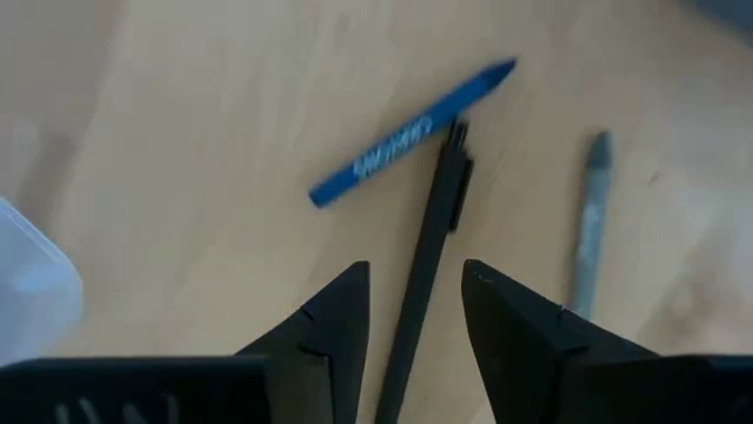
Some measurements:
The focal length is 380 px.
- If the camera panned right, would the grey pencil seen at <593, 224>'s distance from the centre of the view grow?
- No
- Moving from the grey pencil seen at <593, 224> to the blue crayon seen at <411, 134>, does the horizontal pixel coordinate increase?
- No
